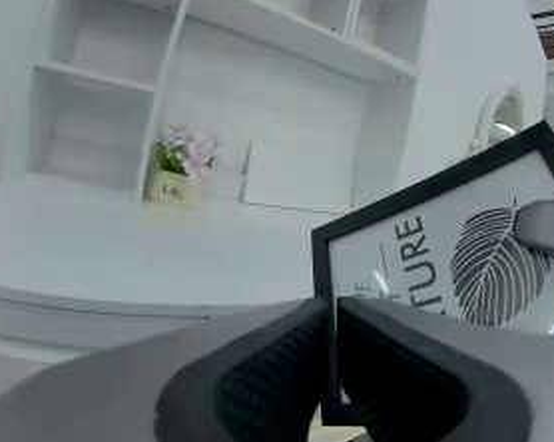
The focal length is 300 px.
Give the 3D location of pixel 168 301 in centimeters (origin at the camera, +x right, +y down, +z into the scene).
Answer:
(-11.9, 9.0, 33.5)

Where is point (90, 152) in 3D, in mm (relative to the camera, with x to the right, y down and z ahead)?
(-501, -163, 746)

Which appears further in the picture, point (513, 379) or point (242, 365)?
point (242, 365)

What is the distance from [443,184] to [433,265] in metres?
0.055

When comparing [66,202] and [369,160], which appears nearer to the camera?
[66,202]

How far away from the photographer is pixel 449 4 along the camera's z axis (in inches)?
39.45

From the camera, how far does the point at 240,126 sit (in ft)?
2.901

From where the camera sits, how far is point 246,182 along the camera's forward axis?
35.86 inches

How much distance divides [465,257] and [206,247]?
1.380 feet

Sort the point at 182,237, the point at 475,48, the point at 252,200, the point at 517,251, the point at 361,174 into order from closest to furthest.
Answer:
1. the point at 517,251
2. the point at 182,237
3. the point at 252,200
4. the point at 361,174
5. the point at 475,48

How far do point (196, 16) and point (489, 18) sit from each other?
153.4 cm

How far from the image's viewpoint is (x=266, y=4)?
57.4 cm

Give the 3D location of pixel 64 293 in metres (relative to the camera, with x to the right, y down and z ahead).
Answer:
(-0.218, 0.081, 0.292)

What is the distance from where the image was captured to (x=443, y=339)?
76 mm

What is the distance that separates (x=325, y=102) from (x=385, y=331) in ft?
3.229

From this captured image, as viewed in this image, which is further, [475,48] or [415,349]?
[475,48]

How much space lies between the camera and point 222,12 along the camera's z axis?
0.661 meters

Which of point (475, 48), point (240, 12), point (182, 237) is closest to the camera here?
point (182, 237)

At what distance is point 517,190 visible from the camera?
0.145 m

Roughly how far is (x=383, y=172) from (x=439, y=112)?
56.0cm

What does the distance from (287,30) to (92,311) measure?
737 mm

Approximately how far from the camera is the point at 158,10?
68.6 cm

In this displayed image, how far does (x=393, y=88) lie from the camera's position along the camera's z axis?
879 millimetres
